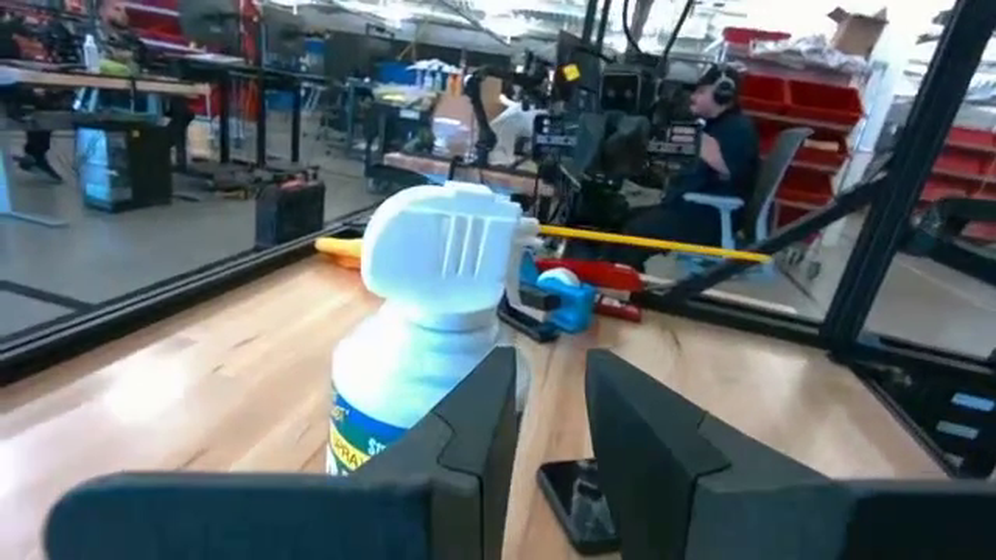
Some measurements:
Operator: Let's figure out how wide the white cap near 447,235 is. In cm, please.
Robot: roughly 4.9 cm
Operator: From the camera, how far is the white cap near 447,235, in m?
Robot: Looks like 0.146 m.
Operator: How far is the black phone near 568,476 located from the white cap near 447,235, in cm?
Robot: It comes to 26.8 cm.
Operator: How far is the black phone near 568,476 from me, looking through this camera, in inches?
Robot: 14.1 in or so.
